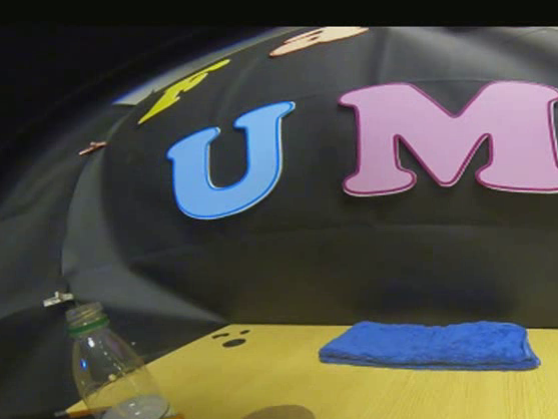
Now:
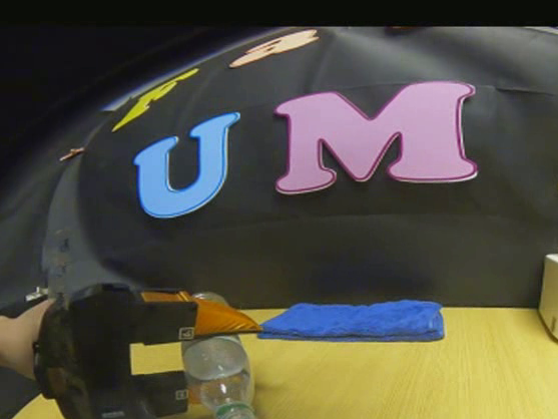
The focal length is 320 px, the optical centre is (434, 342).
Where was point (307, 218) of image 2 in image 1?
[375, 225]
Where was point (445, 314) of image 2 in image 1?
[530, 338]
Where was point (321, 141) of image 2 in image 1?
[397, 138]
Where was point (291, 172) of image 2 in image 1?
[361, 172]
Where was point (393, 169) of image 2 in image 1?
[482, 175]
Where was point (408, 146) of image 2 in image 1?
[498, 150]
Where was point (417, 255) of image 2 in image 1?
[503, 271]
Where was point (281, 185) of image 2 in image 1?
[349, 186]
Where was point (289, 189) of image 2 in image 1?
[359, 191]
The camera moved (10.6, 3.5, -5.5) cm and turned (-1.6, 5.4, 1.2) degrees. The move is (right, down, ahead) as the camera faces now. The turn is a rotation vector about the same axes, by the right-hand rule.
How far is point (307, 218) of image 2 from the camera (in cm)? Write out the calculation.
In image 1: (375, 225)
Lens distortion: too large to triangulate
Depth ≈ 57.8 cm
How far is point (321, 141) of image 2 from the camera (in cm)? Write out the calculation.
In image 1: (397, 138)
Lens distortion: too large to triangulate
Depth ≈ 48.7 cm
